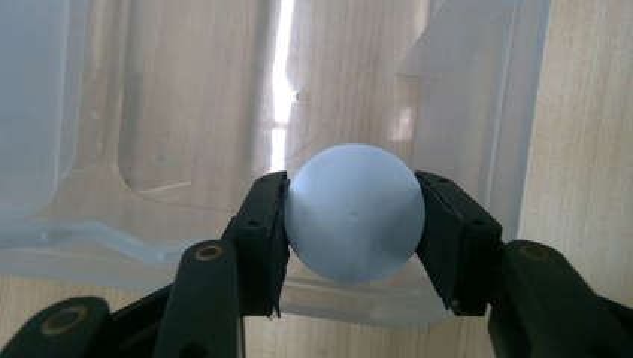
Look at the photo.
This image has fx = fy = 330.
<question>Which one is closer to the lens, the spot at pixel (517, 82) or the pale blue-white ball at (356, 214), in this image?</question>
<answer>pale blue-white ball at (356, 214)</answer>
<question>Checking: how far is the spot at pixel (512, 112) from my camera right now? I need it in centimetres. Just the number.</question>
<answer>18.3</answer>
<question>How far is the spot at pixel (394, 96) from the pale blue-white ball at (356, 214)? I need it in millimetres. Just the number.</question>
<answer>121</answer>
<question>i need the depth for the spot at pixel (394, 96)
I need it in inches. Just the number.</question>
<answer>7.3</answer>
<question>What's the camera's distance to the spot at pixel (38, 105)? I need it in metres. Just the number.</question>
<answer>0.196</answer>
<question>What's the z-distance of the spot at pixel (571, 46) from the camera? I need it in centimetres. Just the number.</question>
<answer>18.0</answer>
